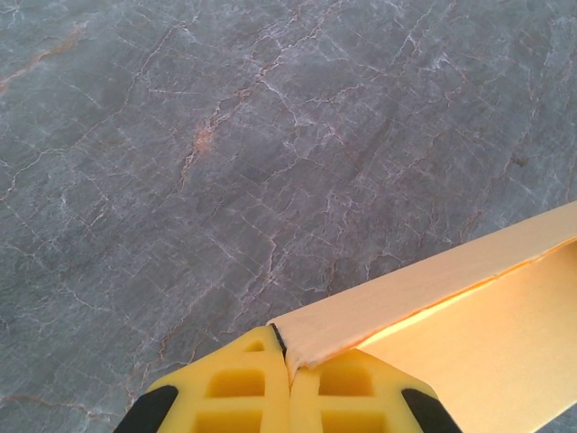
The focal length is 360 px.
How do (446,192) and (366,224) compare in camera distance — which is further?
(446,192)

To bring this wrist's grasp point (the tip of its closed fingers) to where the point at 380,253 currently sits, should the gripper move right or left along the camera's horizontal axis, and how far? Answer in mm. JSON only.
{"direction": "right", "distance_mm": 58}

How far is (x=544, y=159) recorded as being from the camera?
280mm

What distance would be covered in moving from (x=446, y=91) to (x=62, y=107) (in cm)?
26.8

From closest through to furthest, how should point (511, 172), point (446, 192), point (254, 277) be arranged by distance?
point (254, 277) → point (446, 192) → point (511, 172)

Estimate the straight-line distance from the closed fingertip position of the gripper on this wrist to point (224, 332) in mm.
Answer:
94

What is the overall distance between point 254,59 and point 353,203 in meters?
0.119

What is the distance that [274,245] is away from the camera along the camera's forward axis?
20.1 centimetres

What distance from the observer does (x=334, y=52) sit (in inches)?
10.30

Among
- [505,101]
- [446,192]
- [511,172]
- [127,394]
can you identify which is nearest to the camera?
[127,394]

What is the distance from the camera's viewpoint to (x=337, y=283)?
7.98 inches

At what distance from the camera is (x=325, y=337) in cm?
7.6

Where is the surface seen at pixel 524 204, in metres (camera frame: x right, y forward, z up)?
(0.177, 0.259, 0.010)

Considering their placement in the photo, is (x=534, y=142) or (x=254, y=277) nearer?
(x=254, y=277)

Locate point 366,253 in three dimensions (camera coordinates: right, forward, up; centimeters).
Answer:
(5.0, 21.4, -2.2)

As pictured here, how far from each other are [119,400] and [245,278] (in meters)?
0.080

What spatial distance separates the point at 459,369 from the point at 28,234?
210 millimetres

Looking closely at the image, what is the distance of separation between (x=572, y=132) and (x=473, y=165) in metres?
0.119

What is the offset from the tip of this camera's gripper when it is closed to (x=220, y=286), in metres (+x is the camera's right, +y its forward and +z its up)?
(-0.035, 0.093, -0.002)

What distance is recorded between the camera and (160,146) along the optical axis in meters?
0.203

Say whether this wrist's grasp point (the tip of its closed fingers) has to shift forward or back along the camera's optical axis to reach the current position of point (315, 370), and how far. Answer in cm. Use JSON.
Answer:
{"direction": "back", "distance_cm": 2.4}

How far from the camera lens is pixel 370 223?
221 millimetres

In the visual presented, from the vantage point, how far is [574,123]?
305 mm

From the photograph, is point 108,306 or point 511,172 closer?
point 108,306

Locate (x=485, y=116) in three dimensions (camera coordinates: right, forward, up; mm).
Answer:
(160, 279, 80)

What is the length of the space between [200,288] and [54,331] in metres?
0.068

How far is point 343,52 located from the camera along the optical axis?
0.865 feet
